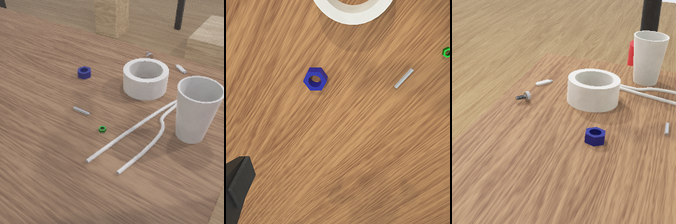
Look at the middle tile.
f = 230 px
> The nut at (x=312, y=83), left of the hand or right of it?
Left
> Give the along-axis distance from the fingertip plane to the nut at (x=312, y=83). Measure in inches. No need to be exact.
Roughly 10in
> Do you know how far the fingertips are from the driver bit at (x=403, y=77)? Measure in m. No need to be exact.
Roughly 0.27m
